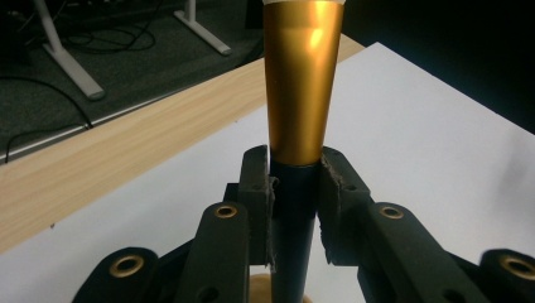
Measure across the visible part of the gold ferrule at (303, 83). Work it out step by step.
Physical span: about 2.0 cm
Opposite edges: (266, 83), (332, 83)
Apparent span = 332 - 266 = 66 px
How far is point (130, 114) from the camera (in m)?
0.327
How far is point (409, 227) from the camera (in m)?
0.064
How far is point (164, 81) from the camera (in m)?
1.342
